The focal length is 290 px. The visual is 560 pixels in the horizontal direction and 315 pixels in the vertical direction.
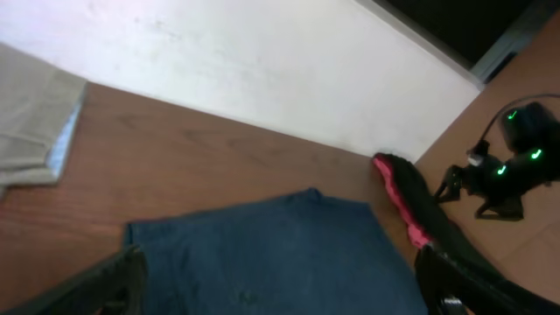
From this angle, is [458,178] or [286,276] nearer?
[286,276]

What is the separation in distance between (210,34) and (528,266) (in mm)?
909

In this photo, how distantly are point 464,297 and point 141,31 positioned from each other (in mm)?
572

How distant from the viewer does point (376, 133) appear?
0.883m

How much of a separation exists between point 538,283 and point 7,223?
99.7cm

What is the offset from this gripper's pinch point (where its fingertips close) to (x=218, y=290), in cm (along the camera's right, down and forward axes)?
(-7.4, 12.2, 23.7)

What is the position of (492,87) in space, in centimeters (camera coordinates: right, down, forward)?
(62.1, -20.7, 83.2)

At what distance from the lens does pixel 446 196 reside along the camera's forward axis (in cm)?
52.1

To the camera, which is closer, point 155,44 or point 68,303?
point 68,303

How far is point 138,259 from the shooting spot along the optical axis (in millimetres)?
92

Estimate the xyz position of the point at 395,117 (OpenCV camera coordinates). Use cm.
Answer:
(34.6, -12.3, 86.5)

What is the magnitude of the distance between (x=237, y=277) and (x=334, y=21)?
1.737 ft

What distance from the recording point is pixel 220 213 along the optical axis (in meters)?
0.433

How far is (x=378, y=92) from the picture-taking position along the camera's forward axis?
77.4 centimetres

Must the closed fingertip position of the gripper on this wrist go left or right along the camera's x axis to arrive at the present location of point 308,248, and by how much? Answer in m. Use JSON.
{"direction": "right", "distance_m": 0.044}

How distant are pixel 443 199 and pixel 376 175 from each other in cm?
33.4

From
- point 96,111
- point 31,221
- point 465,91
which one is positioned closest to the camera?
point 31,221

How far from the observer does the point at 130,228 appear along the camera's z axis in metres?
0.338

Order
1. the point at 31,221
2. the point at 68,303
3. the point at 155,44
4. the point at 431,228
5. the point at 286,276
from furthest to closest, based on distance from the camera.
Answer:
1. the point at 431,228
2. the point at 155,44
3. the point at 286,276
4. the point at 31,221
5. the point at 68,303

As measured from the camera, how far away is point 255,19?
21.43 inches

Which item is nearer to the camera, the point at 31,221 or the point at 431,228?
the point at 31,221

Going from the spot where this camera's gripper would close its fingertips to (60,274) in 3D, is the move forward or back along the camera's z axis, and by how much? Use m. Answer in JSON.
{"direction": "forward", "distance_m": 0.177}

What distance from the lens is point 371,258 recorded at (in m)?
0.534

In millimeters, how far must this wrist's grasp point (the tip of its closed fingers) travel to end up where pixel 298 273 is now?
352

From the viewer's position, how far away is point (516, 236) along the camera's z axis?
2.368 feet

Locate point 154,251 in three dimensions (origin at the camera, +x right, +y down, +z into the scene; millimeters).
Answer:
(-149, 109, 328)

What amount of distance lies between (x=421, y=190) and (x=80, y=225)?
2.713 ft
